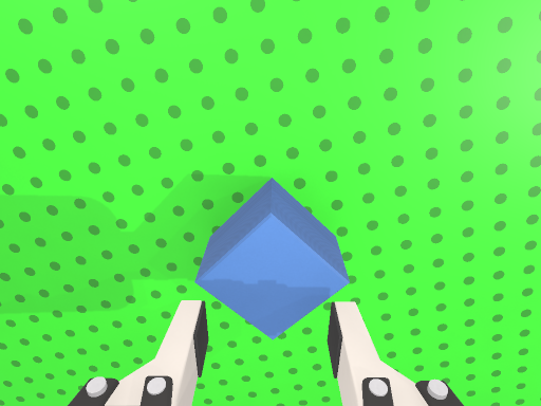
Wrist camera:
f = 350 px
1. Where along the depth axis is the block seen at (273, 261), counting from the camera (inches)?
It's about 4.8 in away.
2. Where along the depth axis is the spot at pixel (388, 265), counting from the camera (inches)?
It's about 6.4 in away.
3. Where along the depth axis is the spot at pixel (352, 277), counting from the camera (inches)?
It's about 6.6 in away.
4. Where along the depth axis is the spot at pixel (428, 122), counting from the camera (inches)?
It's about 5.3 in away.
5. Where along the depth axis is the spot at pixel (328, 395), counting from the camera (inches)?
It's about 8.0 in away.
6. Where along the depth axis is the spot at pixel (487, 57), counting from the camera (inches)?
It's about 4.9 in away.
